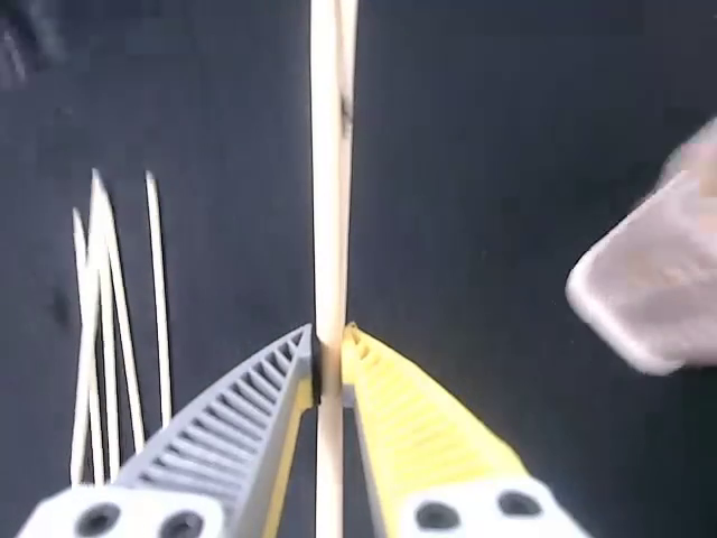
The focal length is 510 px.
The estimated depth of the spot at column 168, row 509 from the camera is 7.2 centimeters.
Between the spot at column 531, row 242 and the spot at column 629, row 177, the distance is 6.7 centimeters.
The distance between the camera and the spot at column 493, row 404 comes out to 29.2 centimeters.
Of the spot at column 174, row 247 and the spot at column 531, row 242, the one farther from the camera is the spot at column 174, row 247.
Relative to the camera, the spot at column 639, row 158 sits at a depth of 30.3 centimeters.
